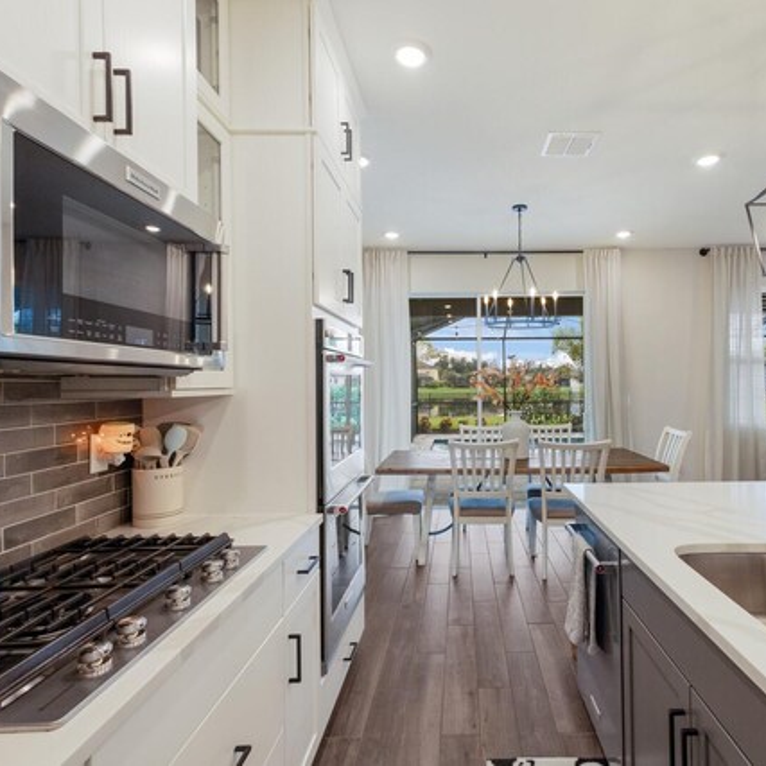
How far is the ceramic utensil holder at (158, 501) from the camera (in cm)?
154.2
